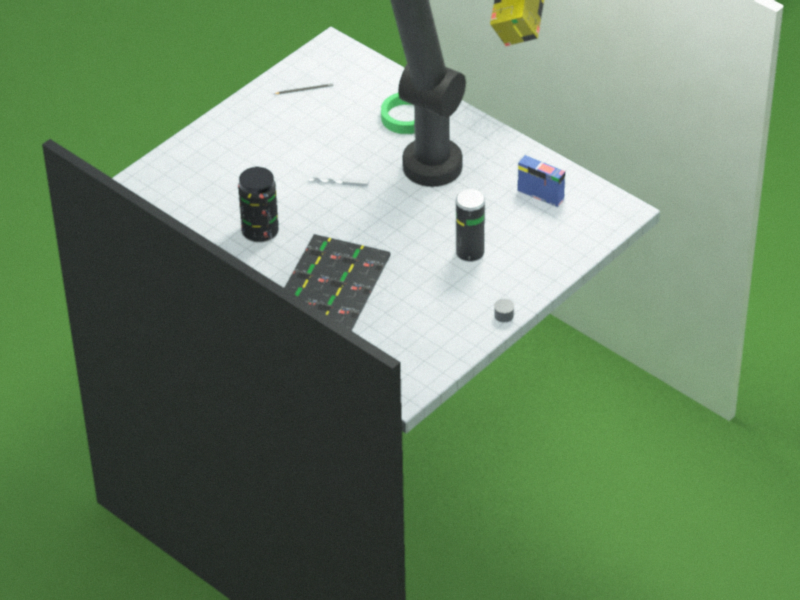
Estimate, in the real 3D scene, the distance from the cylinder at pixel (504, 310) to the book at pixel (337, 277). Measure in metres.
0.31 meters

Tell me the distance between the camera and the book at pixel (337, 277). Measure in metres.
4.41 meters

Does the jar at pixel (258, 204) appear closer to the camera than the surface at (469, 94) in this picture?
yes

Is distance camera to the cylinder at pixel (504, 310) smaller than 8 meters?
yes

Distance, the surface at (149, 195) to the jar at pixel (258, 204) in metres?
0.27 meters

